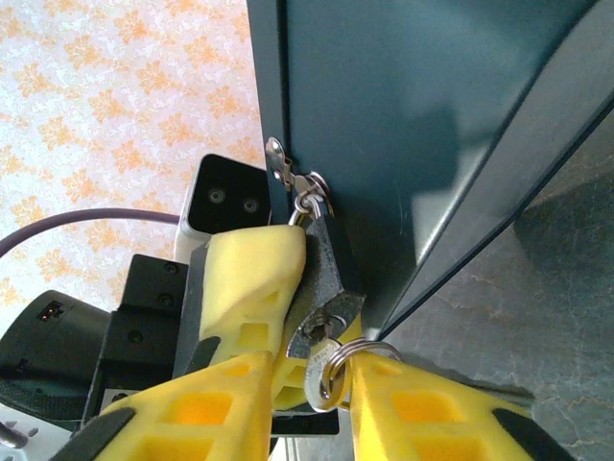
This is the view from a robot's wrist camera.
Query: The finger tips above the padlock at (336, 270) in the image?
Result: No.
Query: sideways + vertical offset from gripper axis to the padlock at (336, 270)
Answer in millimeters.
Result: 6 mm right and 22 mm up.
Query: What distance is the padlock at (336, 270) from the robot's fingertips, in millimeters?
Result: 25 mm.
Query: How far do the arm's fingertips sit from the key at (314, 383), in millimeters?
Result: 4 mm.
